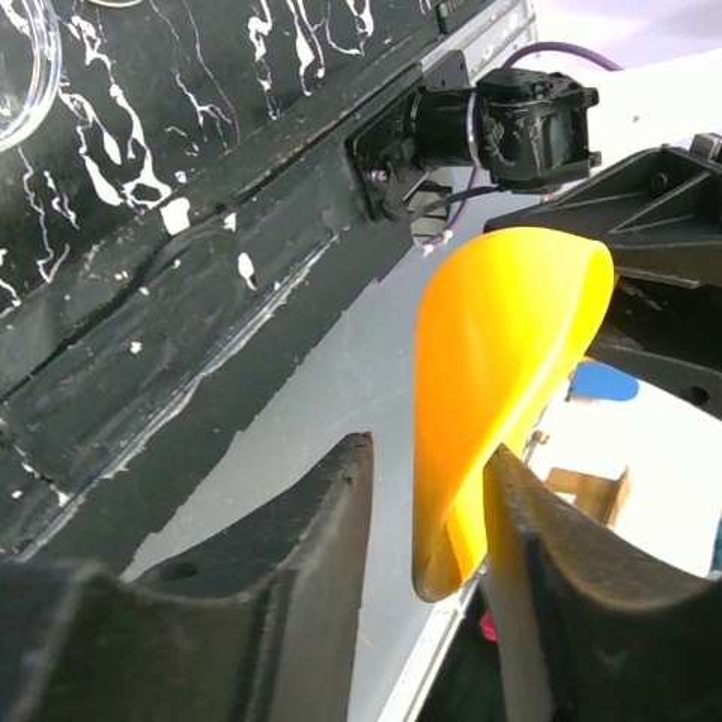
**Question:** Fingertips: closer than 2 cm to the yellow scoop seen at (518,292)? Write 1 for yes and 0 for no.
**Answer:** 0

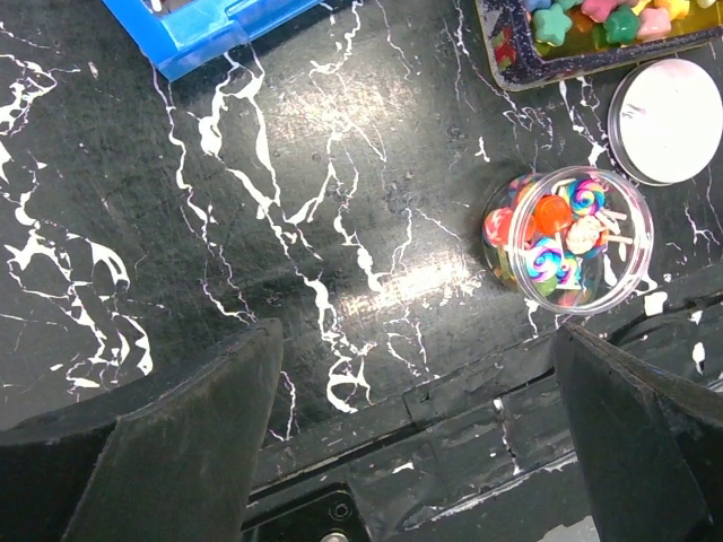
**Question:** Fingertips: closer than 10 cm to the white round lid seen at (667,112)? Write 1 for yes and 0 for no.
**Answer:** 0

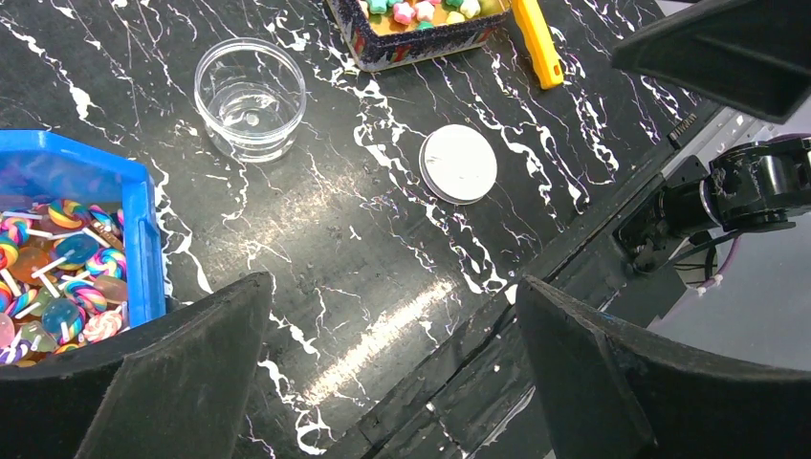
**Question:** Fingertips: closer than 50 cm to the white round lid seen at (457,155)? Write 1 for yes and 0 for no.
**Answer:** 1

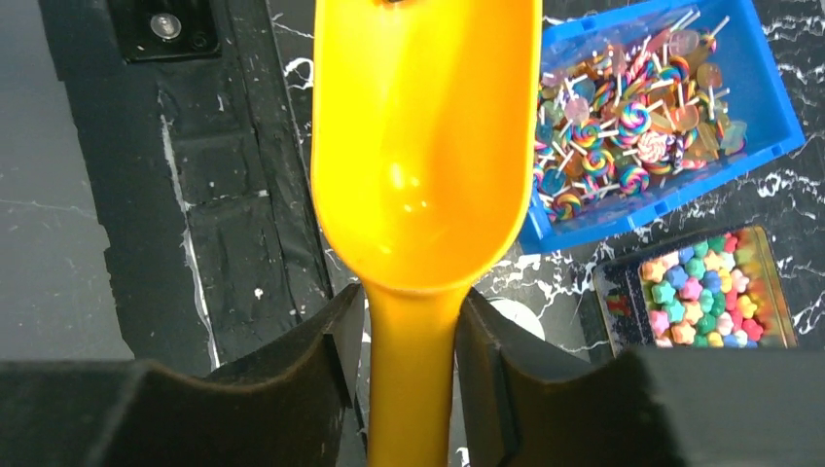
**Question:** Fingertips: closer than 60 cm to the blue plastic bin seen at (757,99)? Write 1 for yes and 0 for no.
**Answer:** 1

